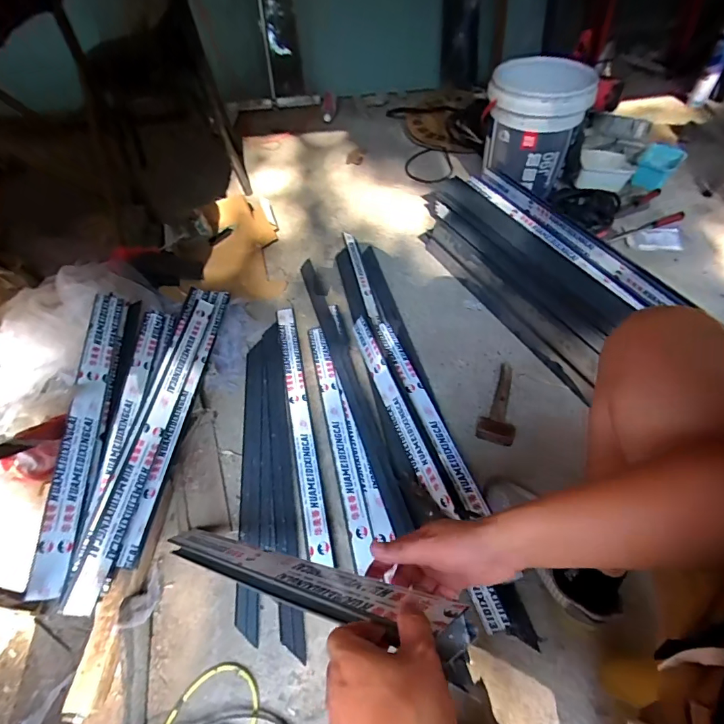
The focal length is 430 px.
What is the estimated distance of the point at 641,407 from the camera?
51.0 centimetres

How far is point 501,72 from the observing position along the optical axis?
1461 millimetres

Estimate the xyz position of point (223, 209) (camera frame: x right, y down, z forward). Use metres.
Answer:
(-0.500, -0.551, 1.556)

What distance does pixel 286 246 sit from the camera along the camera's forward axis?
1464mm

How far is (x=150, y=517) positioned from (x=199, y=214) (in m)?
1.04

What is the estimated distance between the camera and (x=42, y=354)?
1029 mm

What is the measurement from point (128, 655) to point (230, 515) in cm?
27.2

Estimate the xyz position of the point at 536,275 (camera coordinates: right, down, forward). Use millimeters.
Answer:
(468, -232, 1157)

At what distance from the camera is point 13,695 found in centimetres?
73.1

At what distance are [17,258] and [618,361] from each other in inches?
59.98

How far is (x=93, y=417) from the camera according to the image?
0.93m

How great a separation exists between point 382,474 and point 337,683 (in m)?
0.58

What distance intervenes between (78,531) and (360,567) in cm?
54.3

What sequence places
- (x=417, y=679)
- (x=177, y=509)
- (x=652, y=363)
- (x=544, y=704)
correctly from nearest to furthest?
(x=417, y=679)
(x=652, y=363)
(x=544, y=704)
(x=177, y=509)

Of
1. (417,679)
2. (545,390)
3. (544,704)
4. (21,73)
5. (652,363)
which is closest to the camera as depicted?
(417,679)

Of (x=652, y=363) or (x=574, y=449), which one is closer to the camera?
(x=652, y=363)

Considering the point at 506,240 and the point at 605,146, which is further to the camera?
the point at 605,146

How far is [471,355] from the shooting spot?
111.4 cm

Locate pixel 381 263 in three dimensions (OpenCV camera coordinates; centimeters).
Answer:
(6.0, -30.6, 134.7)

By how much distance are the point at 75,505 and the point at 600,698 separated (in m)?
0.98

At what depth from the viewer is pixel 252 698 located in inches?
27.69

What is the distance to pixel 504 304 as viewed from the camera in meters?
1.18

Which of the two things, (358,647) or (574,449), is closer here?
(358,647)
